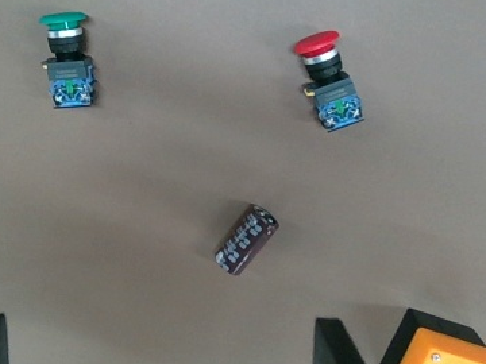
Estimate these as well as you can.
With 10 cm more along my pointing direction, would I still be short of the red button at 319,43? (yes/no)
Yes
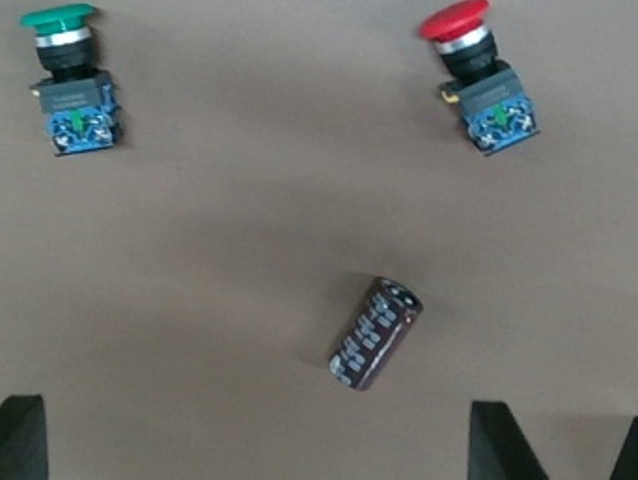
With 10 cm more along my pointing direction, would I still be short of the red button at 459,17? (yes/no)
Yes
